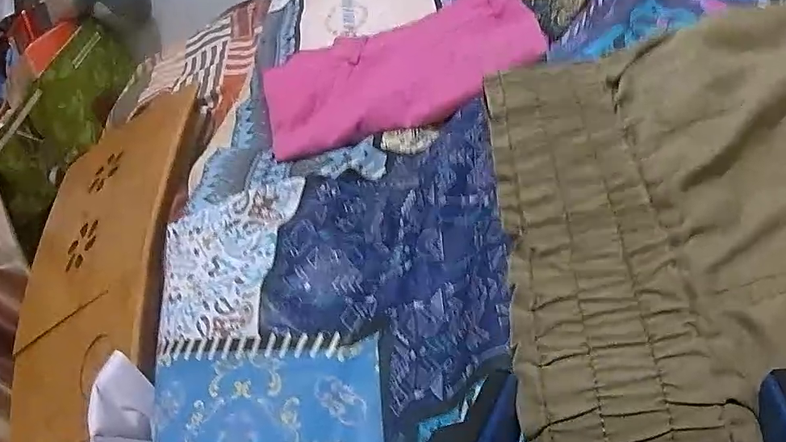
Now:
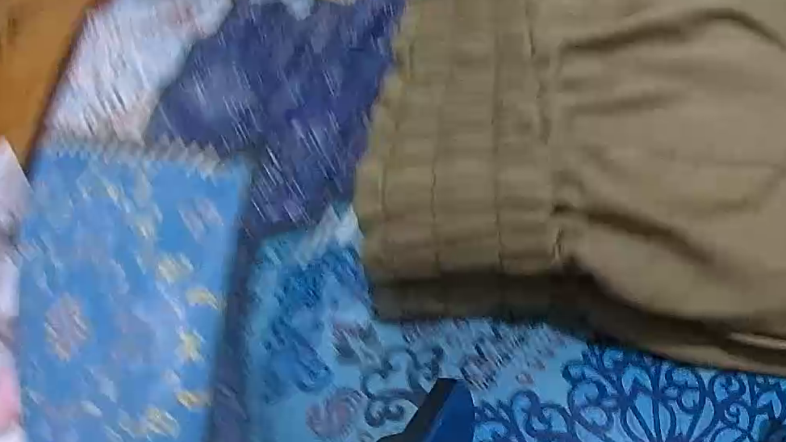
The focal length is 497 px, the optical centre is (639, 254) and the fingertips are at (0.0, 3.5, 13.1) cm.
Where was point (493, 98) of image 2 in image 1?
[624, 260]
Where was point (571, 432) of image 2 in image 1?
out of view
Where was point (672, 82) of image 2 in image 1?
out of view
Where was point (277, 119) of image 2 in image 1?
[390, 293]
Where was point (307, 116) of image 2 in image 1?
[420, 287]
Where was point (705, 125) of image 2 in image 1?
out of view
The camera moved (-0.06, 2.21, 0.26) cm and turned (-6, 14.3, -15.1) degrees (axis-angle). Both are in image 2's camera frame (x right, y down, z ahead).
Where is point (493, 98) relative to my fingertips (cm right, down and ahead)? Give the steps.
Same point in image 1: (624, 260)
Lens distortion: too large to triangulate
Estimated depth ≈ 14.0 cm
Right of the camera ≈ -4.4 cm
Down from the camera ≈ -4.7 cm
Offset = (right, down, depth) - fingertips = (-4.4, -4.7, 14.0) - (0.0, 3.5, 13.1) = (-4.4, -8.2, 0.9) cm
Between the fingers? no
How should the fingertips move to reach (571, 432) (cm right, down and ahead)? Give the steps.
Same point in image 1: out of view, so can't triangulate
Estimated depth ≈ 11.2 cm
Right of the camera ≈ -1.6 cm
Down from the camera ≈ 4.2 cm
Offset = (right, down, depth) - fingertips = (-1.6, 4.2, 11.2) - (0.0, 3.5, 13.1) = (-1.6, 0.7, -1.9) cm
Between the fingers? yes
